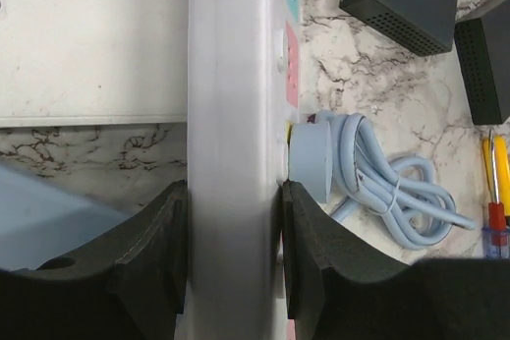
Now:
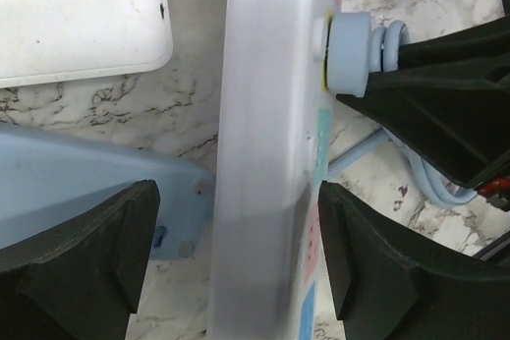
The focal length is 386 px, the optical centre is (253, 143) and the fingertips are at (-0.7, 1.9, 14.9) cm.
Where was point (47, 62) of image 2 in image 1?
[104, 105]
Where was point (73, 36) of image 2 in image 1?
[129, 84]
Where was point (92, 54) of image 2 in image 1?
[143, 101]
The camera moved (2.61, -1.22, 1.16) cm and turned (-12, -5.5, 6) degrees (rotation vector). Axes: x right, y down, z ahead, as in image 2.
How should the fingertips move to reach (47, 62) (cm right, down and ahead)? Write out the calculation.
Same point in image 1: (104, 105)
Lens distortion: small
With the camera's turn undone = (104, 105) rotated by (12, 5.5, -6) degrees = (133, 37)
Shift in x = 133 − 47 = 86 px
Pixels from centre = 133 − 253 = -120 px
Depth = (focal length × move right − pixels from centre × move ahead) / shift = (386 × 2.61 − (-120) × 1.16) / 86 = (1007.46 − (-139.2)) / 86 = 1146.66 / 86 = 13.3 cm
Right of the camera = (x − centre x) × depth / focal length = (47 − 253) × 13.3 / 386 = -7.1 cm
Down from the camera = (y − centre y) × depth / focal length = (62 − 143) × 13.3 / 386 = -2.8 cm
From the fingertips = (right, down, depth) − fingertips = (-7.1, -2.8, 13.3) − (-0.7, 1.9, 14.9) = (-6.4, -4.7, -1.6) cm
Would the fingertips close on that exact spot? no
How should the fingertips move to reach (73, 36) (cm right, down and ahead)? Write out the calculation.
Same point in image 1: (129, 84)
Lens distortion: small
With the camera's turn undone = (129, 84) rotated by (12, 5.5, -6) degrees = (154, 12)
Shift in x = 154 − 73 = 81 px
Pixels from centre = 154 − 253 = -99 px
Depth = (focal length × move right − pixels from centre × move ahead) / shift = (386 × 2.61 − (-99) × 1.16) / 81 = (1007.46 − (-114.84)) / 81 = 1122.3 / 81 = 13.9 cm
Right of the camera = (x − centre x) × depth / focal length = (73 − 253) × 13.9 / 386 = -6.5 cm
Down from the camera = (y − centre y) × depth / focal length = (36 − 143) × 13.9 / 386 = -3.9 cm
From the fingertips = (right, down, depth) − fingertips = (-6.5, -3.9, 13.9) − (-0.7, 1.9, 14.9) = (-5.8, -5.8, -1.0) cm
Would the fingertips close on that exact spot? no
